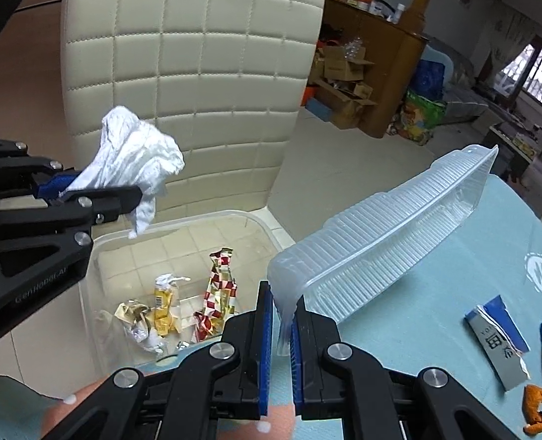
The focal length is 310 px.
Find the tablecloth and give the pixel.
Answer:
(504, 249)

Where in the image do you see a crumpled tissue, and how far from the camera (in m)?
(136, 160), 0.160 m

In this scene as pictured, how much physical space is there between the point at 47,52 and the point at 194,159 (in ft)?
3.18

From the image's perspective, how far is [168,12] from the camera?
1.031 feet

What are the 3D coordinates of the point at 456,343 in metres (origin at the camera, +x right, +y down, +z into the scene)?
(0.148, 0.099, 0.197)

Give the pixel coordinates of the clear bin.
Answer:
(184, 224)

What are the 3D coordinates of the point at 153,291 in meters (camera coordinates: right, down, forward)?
(-0.192, 0.116, 0.466)

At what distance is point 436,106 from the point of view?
2158 mm

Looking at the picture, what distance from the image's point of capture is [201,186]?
55.6cm

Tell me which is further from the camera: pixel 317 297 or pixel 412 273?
pixel 412 273

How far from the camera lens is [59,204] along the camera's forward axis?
0.360ft

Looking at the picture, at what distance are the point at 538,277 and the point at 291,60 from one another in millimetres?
495

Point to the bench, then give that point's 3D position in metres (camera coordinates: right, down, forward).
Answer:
[421, 323], at (0.115, 0.080, 0.206)

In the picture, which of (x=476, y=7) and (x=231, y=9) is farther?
(x=476, y=7)

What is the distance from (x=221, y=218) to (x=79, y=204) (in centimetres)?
32.3

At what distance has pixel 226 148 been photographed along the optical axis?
0.52 meters

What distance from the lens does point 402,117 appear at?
2.29m

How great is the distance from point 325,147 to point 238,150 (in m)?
1.45

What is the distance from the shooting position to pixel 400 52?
5.735ft

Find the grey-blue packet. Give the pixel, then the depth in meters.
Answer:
(499, 343), 0.180 meters

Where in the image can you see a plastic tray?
(385, 219)

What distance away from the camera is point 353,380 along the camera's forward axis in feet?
0.21

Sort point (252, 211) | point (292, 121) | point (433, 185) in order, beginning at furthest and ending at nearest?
point (252, 211), point (292, 121), point (433, 185)
